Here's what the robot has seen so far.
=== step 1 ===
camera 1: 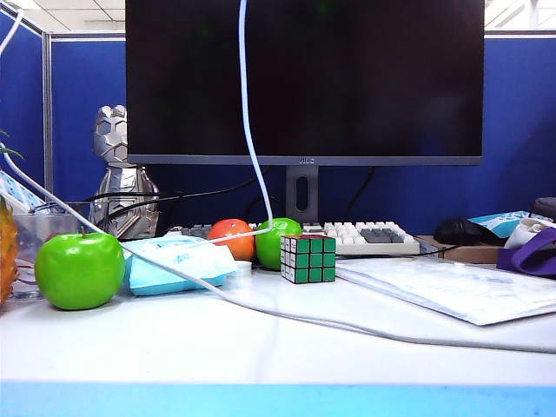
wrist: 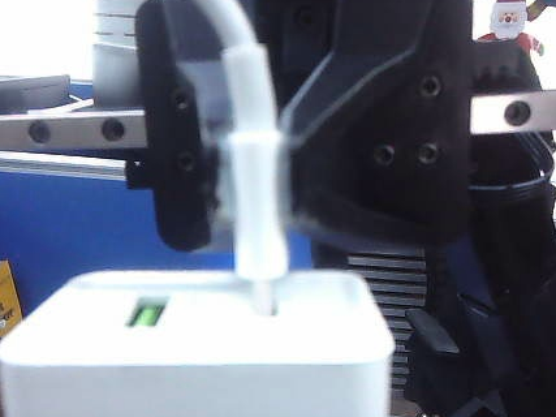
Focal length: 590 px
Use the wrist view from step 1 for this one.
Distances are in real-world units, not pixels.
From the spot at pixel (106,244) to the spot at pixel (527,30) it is 56.5 inches.
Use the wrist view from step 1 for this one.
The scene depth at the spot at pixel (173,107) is 5.9 inches.
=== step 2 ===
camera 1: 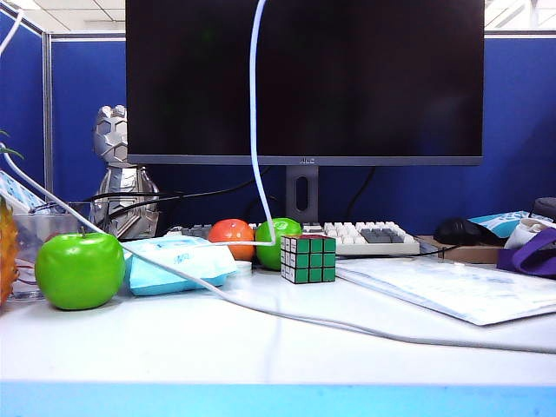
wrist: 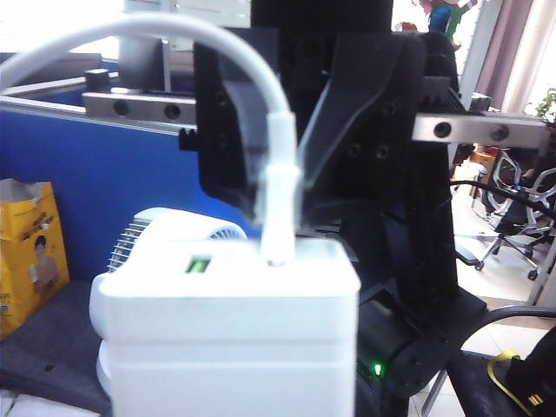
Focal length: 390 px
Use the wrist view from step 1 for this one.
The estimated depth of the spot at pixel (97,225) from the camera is 33.6 inches.
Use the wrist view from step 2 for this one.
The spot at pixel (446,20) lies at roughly 65.0 inches from the camera.
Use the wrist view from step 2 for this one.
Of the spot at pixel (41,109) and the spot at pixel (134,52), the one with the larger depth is the spot at pixel (134,52).
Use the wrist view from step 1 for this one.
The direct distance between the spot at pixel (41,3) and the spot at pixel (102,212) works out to 56.3 inches.
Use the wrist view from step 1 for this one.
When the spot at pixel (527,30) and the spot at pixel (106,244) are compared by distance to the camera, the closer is the spot at pixel (106,244).
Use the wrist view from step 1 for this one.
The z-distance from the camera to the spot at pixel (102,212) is 33.4 inches.
